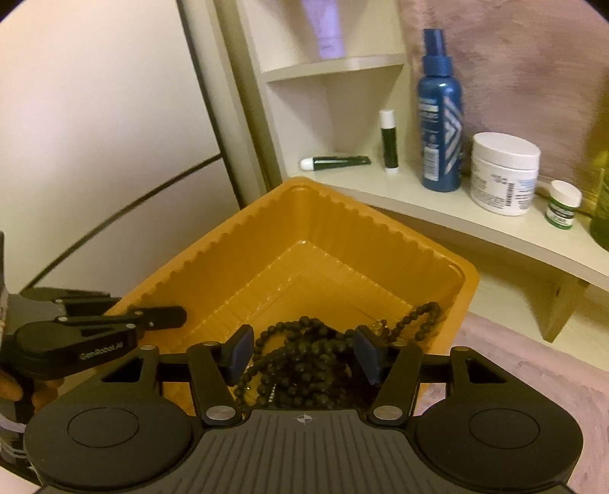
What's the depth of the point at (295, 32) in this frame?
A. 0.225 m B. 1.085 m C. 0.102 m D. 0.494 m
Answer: A
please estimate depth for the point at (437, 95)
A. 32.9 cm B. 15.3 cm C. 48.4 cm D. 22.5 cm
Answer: B
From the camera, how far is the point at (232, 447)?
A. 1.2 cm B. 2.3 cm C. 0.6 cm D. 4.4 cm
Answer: D
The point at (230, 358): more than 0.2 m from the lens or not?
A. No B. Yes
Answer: A
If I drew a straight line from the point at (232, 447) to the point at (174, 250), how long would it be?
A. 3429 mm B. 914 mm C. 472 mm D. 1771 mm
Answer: C
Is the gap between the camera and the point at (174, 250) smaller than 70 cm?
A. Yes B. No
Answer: A
